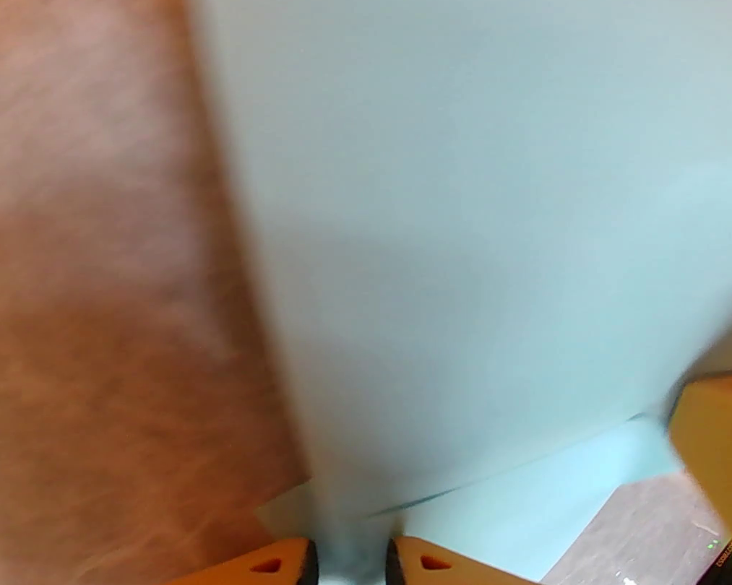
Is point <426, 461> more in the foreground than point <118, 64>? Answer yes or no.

No.

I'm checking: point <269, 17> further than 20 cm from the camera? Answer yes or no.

No.

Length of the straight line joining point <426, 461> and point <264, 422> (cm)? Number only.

3.3

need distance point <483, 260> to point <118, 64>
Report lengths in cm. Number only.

7.1

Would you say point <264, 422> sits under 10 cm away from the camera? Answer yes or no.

Yes.

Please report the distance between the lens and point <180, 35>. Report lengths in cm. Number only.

6.6

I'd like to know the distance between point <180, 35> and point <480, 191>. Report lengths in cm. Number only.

5.8

